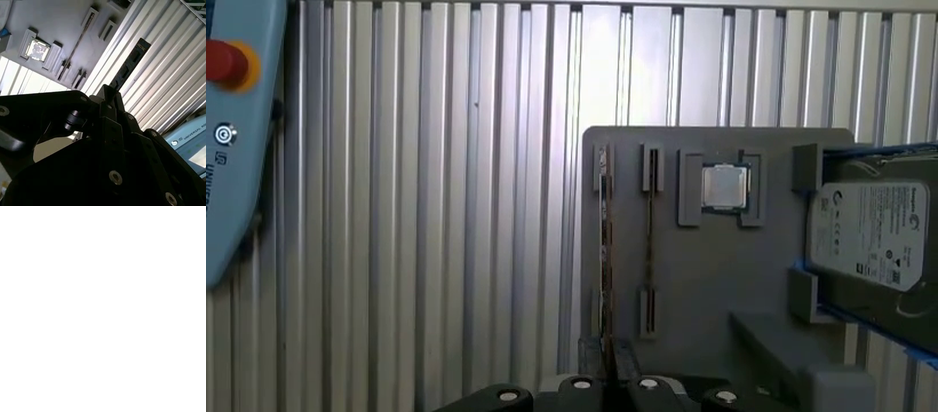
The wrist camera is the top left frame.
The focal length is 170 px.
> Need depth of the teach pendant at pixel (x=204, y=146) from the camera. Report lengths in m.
approx. 0.433m
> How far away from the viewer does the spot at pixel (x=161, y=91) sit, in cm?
approx. 38.2cm
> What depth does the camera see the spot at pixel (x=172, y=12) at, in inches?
approx. 11.8in
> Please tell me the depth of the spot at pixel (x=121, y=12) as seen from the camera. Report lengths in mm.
approx. 291mm
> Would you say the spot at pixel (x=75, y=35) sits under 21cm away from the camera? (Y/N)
N
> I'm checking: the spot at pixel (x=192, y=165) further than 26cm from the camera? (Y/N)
Y
